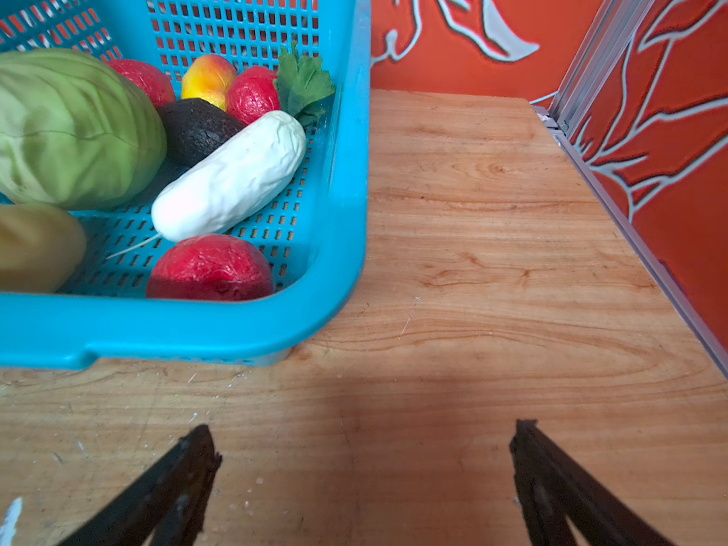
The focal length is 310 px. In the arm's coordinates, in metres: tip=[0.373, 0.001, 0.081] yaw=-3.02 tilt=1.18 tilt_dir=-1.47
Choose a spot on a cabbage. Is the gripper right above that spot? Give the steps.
Cabbage: at (53, 128)
Where the gripper would land: (353, 475)
Error right in the picture: about -0.161 m
Error up in the picture: about 0.134 m
Picture right, in the arm's axes = (cos(yaw), sin(yaw)) = (cos(-3.02), sin(-3.02)) = (-0.993, -0.121)
Picture up, in the arm's axes = (-sin(yaw), cos(yaw)) = (0.121, -0.993)
Move = error right * picture right + error up * picture up = -0.161 * (-0.993, -0.121) + 0.134 * (0.121, -0.993) = (0.176, -0.114) m
New position = tip + move = (0.373, 0.001) + (0.176, -0.114) = (0.549, -0.113) m
Distance to move = sqrt(0.176^2 + (-0.114)^2) = 0.210 m
Lined up (within 0.02 m)? 0.210 >= 0.02, so no
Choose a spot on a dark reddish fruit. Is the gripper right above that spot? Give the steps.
Dark reddish fruit: at (214, 268)
Where the gripper would land: (353, 475)
Error right in the picture: about -0.066 m
Error up in the picture: about 0.068 m
Picture right, in the arm's axes = (cos(yaw), sin(yaw)) = (cos(-3.02), sin(-3.02)) = (-0.993, -0.121)
Picture up, in the arm's axes = (-sin(yaw), cos(yaw)) = (0.121, -0.993)
Move = error right * picture right + error up * picture up = -0.066 * (-0.993, -0.121) + 0.068 * (0.121, -0.993) = (0.074, -0.060) m
New position = tip + move = (0.373, 0.001) + (0.074, -0.060) = (0.447, -0.059) m
Distance to move = sqrt(0.074^2 + (-0.060)^2) = 0.095 m
Lined up (within 0.02 m)? 0.095 >= 0.02, so no
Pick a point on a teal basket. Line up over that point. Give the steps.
Teal basket: at (93, 321)
Where the gripper would land: (353, 475)
Error right in the picture: about -0.065 m
Error up in the picture: about 0.014 m
Picture right, in the arm's axes = (cos(yaw), sin(yaw)) = (cos(-3.02), sin(-3.02)) = (-0.993, -0.121)
Picture up, in the arm's axes = (-sin(yaw), cos(yaw)) = (0.121, -0.993)
Move = error right * picture right + error up * picture up = -0.065 * (-0.993, -0.121) + 0.014 * (0.121, -0.993) = (0.066, -0.006) m
New position = tip + move = (0.373, 0.001) + (0.066, -0.006) = (0.439, -0.005) m
Distance to move = sqrt(0.066^2 + (-0.006)^2) = 0.066 m
Lined up to begin with (within 0.02 m)? 0.066 >= 0.02, so no
